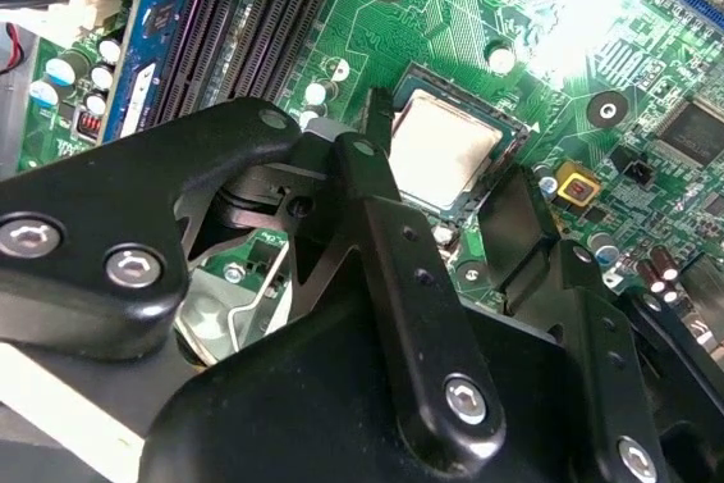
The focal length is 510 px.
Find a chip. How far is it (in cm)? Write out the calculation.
Position in the image: (697, 132)
Edge pixels: (678, 158), (715, 109)
Size in the image = sqrt((715 - 678)^2 + (158 - 109)^2) = 61 px
Real size: about 1.8 cm
Distance = focal length * real size / size in the image = 510 * 1.8 / 61 = 15.0 cm
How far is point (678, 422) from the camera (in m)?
0.099
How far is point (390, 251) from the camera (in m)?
0.081
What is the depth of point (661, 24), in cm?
14.0
